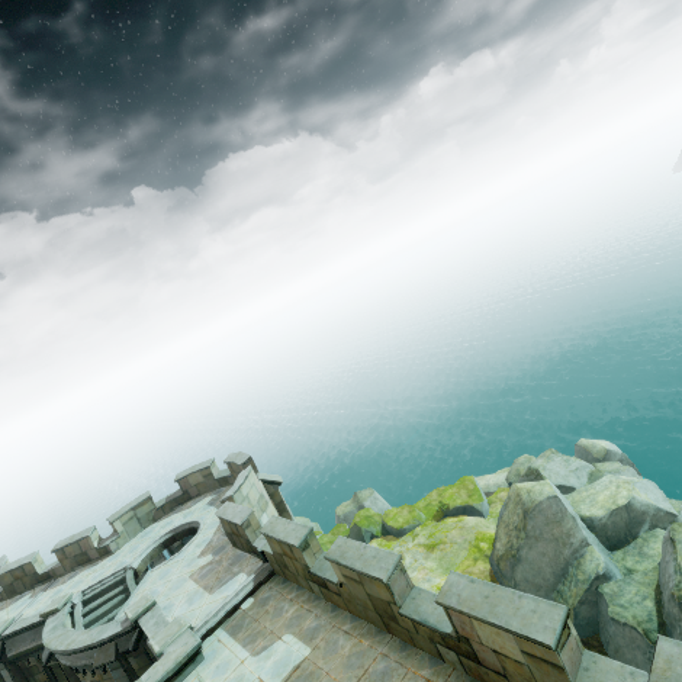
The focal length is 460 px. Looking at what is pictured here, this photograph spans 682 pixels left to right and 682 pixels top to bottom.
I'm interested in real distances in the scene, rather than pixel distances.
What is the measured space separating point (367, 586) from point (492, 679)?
3066mm

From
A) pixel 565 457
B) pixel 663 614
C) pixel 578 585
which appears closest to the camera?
pixel 663 614

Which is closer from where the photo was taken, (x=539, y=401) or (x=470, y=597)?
(x=470, y=597)

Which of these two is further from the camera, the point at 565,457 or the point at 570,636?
the point at 565,457

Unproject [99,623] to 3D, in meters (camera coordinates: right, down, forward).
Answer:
(-10.08, 11.65, 20.20)

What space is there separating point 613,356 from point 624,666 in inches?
3283

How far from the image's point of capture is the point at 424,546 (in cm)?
2895

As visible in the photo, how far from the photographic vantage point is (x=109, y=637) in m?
16.5

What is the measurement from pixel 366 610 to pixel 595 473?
2233 cm

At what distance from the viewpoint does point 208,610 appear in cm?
1525

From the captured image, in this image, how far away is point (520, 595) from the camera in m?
8.15

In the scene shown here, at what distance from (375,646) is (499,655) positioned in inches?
150

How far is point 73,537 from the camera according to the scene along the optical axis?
79.5 feet

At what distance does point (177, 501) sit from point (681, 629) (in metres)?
22.5

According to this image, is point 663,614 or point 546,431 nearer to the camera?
point 663,614

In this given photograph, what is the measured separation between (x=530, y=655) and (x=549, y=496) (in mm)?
17253

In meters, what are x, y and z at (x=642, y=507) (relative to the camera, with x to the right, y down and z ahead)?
(14.70, 8.03, 23.82)

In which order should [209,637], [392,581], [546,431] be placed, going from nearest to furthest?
[392,581] → [209,637] → [546,431]

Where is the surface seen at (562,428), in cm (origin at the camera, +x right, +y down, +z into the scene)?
(2752, 1073, 5965)

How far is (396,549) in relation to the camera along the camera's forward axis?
98.5 ft

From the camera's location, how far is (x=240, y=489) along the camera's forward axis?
1984 centimetres

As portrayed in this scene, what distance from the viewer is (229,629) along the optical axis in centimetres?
1444

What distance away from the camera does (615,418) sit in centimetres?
5417
